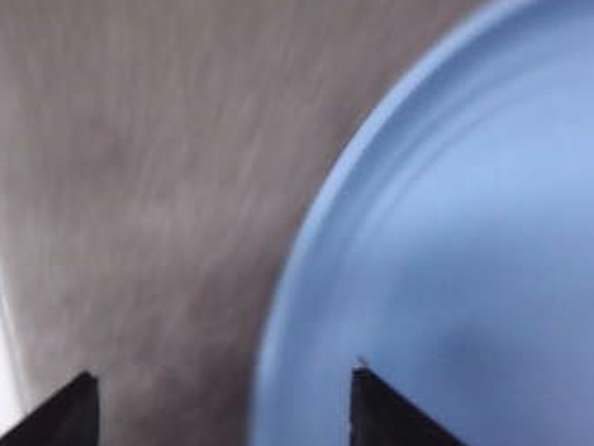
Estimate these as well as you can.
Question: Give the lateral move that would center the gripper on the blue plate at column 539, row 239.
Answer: Just about 2.7 in right.

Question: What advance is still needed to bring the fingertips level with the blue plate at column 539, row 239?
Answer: I'd say 2.2 in.

